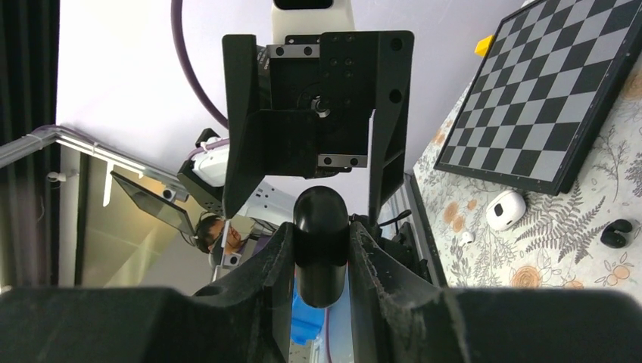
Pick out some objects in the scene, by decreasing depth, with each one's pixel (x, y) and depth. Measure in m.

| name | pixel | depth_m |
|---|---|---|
| black curtain | [29, 220] | 2.613 |
| flat monitor | [148, 202] | 0.919 |
| yellow block | [481, 48] | 0.655 |
| white earbud | [467, 237] | 0.491 |
| black and white chessboard | [553, 72] | 0.428 |
| black earbud | [611, 237] | 0.286 |

